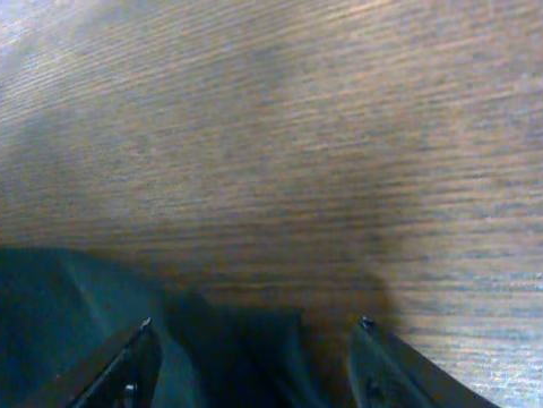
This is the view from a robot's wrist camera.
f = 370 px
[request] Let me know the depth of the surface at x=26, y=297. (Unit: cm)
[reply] 16.4cm
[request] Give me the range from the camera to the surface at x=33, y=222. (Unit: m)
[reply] 0.174m
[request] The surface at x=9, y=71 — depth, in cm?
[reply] 19.4cm
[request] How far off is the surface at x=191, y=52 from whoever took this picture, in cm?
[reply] 14.9cm
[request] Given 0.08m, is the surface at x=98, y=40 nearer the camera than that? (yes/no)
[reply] no
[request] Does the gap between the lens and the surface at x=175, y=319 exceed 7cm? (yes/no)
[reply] yes
